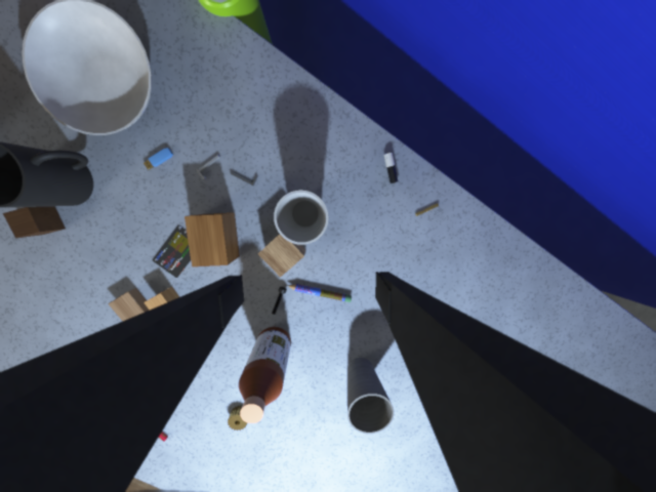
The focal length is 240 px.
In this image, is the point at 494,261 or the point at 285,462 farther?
the point at 285,462

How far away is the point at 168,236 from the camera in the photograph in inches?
16.97

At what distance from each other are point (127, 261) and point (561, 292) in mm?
830

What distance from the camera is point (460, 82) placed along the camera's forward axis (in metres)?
0.50

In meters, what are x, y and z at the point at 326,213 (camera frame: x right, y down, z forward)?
(-0.002, -0.044, 0.332)

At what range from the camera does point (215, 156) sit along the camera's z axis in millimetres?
404

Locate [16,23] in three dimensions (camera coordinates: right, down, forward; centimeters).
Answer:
(-46.8, -33.6, 36.3)

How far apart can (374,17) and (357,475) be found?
97.9 centimetres

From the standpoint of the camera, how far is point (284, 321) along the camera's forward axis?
0.47m

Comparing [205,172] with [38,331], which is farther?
[38,331]

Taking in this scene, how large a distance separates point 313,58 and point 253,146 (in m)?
0.57

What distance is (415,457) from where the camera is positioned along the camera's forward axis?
0.54 metres

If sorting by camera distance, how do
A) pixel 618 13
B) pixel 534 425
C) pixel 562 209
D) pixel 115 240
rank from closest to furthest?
pixel 534 425 < pixel 618 13 < pixel 115 240 < pixel 562 209

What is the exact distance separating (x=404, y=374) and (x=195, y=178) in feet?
1.81

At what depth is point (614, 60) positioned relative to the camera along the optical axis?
0.31 m

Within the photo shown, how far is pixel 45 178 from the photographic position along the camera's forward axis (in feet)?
1.11

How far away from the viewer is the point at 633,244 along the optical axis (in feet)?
2.08
